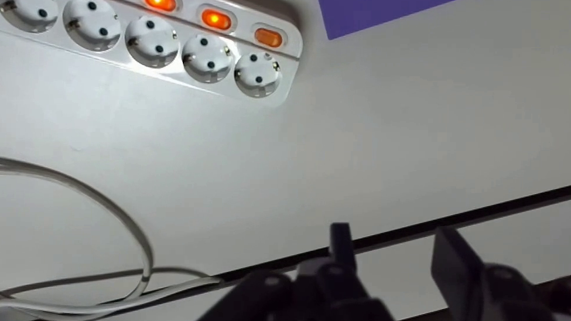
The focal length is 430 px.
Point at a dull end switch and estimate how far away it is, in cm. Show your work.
Location: (267, 37)
Edges: (255, 31), (282, 43)
Apparent span = √((282 - 255)² + (43 - 31)²) = 30 px
True span ≈ 2.3 cm
Distance from the camera = focal length × true span / apparent span = 430 × 2.3 / 30 = 33.0 cm
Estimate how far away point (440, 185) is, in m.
0.51
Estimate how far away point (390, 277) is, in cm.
57.9
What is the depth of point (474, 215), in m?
0.55
